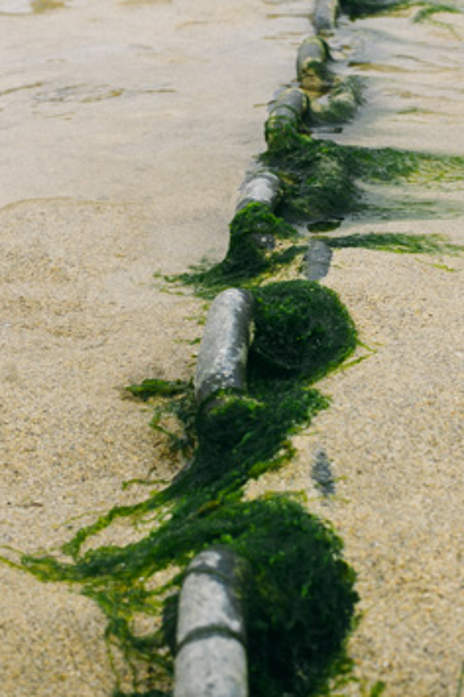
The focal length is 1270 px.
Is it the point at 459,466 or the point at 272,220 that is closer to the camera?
the point at 459,466

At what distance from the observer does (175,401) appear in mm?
2734

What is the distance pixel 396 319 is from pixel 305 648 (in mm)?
1084

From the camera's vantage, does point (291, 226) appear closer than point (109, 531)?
No

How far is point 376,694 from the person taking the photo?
1.86 metres

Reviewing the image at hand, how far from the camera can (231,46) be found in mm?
5362

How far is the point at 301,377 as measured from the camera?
2628 mm

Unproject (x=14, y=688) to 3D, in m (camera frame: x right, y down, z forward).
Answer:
(-0.32, 0.50, 1.95)

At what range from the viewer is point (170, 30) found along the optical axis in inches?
220

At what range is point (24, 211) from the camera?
3.76 metres

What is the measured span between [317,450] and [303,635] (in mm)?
494

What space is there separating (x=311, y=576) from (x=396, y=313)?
1039 mm

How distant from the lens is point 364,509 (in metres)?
2.19

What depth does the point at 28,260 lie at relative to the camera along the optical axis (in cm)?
344

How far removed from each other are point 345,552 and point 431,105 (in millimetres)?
2852

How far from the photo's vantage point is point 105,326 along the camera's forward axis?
10.1 feet

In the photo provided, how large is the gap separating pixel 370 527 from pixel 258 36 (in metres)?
3.73

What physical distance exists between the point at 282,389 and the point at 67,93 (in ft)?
8.49

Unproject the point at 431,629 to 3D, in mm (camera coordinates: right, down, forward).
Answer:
(303, 425, 1962)

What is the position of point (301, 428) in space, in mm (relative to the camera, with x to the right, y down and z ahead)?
(131, 149, 2394)

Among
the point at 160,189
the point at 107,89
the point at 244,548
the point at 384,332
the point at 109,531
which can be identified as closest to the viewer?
the point at 244,548

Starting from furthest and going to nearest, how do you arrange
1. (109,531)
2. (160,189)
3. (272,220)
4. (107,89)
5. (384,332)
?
1. (107,89)
2. (160,189)
3. (272,220)
4. (384,332)
5. (109,531)

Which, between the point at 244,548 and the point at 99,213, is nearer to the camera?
the point at 244,548
